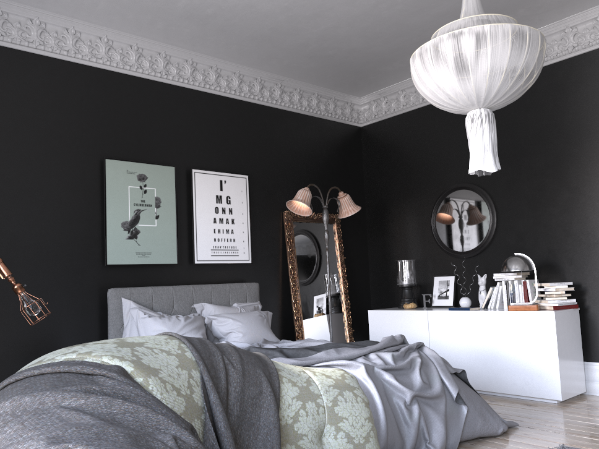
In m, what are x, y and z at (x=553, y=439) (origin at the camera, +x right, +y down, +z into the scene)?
(1.92, 1.62, 4.08)

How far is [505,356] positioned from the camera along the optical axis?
18.3 ft

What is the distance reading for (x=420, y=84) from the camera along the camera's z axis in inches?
130

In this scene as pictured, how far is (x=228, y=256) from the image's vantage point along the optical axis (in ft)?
20.6

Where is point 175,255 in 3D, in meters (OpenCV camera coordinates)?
(-1.32, 0.33, 5.86)

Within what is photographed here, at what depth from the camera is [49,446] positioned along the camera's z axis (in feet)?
2.29

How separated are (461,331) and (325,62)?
3526mm

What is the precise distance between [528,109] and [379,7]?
213 centimetres

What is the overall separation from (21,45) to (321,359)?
13.0 feet

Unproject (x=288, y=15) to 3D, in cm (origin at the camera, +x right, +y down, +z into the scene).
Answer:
(-11, -207, 549)

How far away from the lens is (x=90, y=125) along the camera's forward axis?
5467 millimetres

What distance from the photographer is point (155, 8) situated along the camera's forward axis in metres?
5.24

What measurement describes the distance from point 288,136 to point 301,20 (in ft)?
5.99

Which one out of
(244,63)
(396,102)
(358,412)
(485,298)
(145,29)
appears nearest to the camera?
(358,412)

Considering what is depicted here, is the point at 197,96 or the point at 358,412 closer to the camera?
the point at 358,412

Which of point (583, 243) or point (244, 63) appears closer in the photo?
point (583, 243)

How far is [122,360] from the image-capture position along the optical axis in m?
1.14

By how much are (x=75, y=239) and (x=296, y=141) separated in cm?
314

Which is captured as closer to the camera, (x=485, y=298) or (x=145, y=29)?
(x=145, y=29)

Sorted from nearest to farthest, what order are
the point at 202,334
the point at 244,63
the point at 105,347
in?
the point at 105,347, the point at 202,334, the point at 244,63

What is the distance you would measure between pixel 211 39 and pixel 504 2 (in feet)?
9.83

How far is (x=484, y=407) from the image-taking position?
4249mm

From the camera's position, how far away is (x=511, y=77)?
3.05 m
